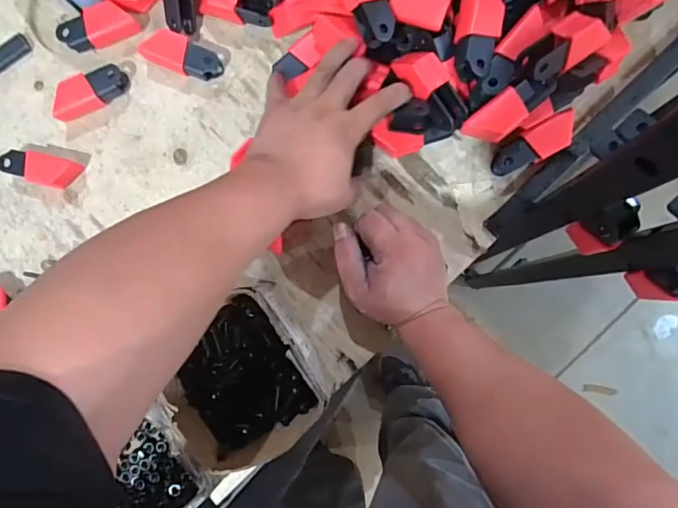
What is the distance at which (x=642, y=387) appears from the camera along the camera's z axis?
1.324 metres

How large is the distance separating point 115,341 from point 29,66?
1.491 feet

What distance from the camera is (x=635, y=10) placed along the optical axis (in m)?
0.488

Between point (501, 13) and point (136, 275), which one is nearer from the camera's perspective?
point (136, 275)

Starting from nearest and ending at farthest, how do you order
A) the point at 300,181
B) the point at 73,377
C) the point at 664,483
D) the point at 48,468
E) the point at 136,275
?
1. the point at 48,468
2. the point at 73,377
3. the point at 136,275
4. the point at 664,483
5. the point at 300,181

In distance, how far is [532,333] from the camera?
1336 millimetres

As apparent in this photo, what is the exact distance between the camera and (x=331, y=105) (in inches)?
17.01

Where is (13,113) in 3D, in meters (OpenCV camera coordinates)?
(-0.375, -0.162, 0.525)

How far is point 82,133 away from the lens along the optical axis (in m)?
0.527

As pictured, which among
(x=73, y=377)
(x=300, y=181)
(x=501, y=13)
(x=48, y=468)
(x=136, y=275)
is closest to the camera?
(x=48, y=468)

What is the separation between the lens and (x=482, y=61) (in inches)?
18.39

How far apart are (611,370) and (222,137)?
1198mm

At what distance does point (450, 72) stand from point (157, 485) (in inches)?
20.69

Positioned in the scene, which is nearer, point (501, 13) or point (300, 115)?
point (300, 115)

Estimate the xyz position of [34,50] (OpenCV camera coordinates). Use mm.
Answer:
(-348, -233, 526)

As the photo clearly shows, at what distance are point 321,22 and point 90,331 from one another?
0.378 metres

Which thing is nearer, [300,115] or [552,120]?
[300,115]

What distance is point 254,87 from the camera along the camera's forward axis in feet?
1.722

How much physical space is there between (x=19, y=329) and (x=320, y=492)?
3.140 feet

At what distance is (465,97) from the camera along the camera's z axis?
503 mm

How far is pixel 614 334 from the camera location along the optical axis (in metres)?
1.289

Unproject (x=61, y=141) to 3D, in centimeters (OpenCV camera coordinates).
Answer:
(-31.8, -12.9, 52.7)

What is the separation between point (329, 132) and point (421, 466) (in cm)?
63.1
